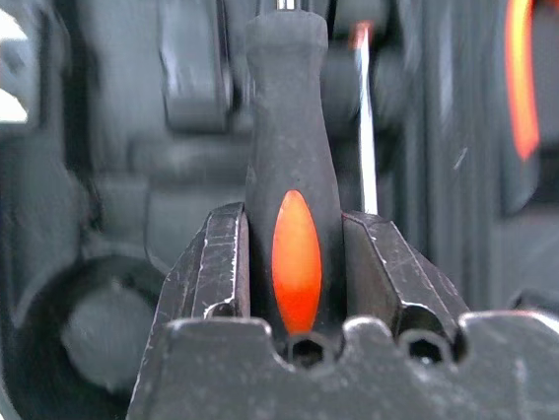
From the viewpoint of this photo, the spot at pixel (50, 26) is 12 cm away.
Between the spot at pixel (50, 26) and the spot at pixel (4, 388), the distance is 11 cm.
Along the camera's viewing axis, the spot at pixel (4, 388) is 11 cm out.
Between the spot at pixel (194, 56) and the spot at pixel (202, 141), the distance is 3 cm.
Between the spot at pixel (194, 56) and the spot at pixel (258, 178), the more distant from the lens is the spot at pixel (194, 56).
